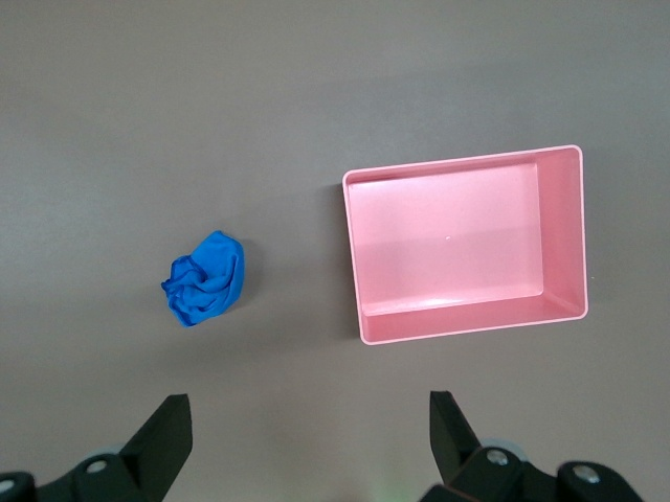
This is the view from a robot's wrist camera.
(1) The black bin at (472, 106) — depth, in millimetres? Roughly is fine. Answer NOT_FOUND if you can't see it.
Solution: NOT_FOUND
